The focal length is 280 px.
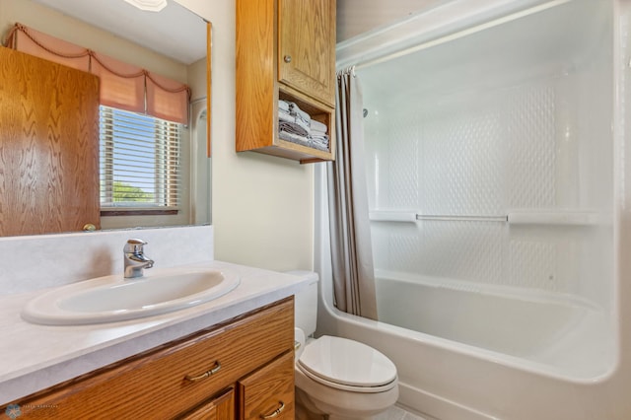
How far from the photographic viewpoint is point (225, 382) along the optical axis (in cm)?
68

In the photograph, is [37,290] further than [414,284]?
No

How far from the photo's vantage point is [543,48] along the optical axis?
174 cm

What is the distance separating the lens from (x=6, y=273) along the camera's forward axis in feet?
2.44

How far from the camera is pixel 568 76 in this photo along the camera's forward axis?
5.87ft

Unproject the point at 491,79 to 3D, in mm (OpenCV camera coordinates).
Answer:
(1279, -949, 2020)

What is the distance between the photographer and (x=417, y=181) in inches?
93.6

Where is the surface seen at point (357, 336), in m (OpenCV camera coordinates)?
(0.25, 0.77, 1.68)

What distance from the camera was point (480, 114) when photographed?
6.86ft

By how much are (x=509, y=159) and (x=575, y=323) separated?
1087 millimetres

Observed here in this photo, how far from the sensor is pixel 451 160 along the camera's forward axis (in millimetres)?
2219

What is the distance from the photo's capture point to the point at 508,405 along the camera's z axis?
4.05ft

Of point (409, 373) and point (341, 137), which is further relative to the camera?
point (341, 137)

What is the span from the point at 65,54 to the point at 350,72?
1418 millimetres

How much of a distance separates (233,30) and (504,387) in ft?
6.88

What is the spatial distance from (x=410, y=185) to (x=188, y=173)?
184 cm

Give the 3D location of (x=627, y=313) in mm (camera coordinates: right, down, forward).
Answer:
(1144, 378, 1019)

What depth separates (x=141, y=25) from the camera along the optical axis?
1.05 meters

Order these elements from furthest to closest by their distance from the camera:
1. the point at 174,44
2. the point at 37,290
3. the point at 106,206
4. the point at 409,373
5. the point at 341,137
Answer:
the point at 341,137 > the point at 409,373 > the point at 174,44 > the point at 106,206 > the point at 37,290

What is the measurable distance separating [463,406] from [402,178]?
5.43 feet

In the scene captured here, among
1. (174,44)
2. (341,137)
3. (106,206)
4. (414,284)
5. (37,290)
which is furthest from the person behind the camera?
(414,284)

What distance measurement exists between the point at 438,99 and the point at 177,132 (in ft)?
6.58

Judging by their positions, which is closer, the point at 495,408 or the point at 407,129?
the point at 495,408
